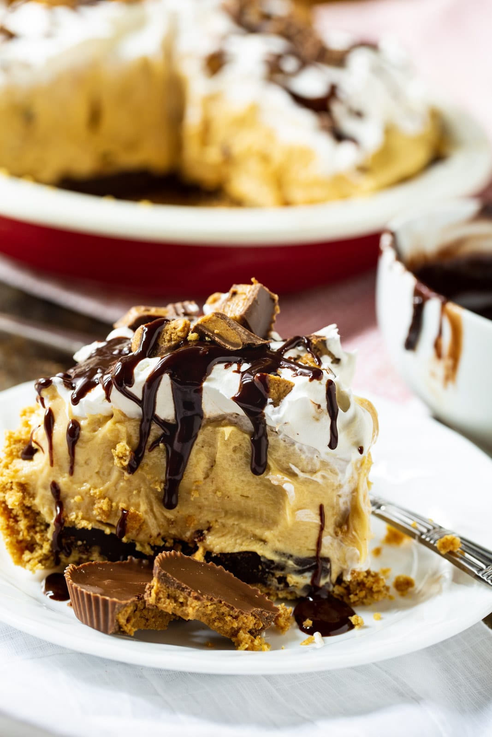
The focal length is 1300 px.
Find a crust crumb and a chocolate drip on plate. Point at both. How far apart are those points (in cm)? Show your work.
Crust crumb: pixel (362, 588), depth ≈ 39.0 cm
Chocolate drip on plate: pixel (322, 601), depth ≈ 39.2 cm
Gap across the image ≈ 1.3 cm
Depth gap = 39.2 - 39.0 = 0.2 cm
Distance = sqrt(gap across the image^2 + depth gap^2) = sqrt(1.3^2 + 0.2^2) = 1.3 cm
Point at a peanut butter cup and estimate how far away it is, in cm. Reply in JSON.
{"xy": [211, 599], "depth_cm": 35.9}
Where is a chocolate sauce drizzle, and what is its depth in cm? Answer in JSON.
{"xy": [189, 395], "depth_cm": 37.9}
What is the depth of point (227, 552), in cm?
39.3
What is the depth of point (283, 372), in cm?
38.1
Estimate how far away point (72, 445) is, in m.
0.384
